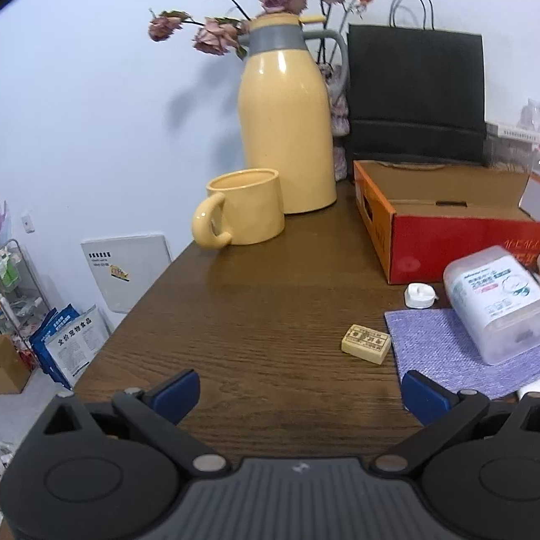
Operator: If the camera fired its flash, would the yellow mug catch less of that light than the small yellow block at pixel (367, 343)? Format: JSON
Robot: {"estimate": "yes"}
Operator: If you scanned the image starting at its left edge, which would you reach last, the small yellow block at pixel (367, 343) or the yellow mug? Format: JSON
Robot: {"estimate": "the small yellow block"}
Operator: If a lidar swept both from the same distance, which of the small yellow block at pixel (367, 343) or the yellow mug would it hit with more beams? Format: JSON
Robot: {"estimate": "the yellow mug"}
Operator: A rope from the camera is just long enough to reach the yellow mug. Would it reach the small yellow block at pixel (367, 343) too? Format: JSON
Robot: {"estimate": "yes"}
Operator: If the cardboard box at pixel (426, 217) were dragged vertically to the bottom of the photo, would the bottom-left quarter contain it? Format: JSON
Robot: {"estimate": "no"}
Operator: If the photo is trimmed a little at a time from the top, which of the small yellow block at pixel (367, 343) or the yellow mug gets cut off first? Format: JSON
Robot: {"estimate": "the yellow mug"}
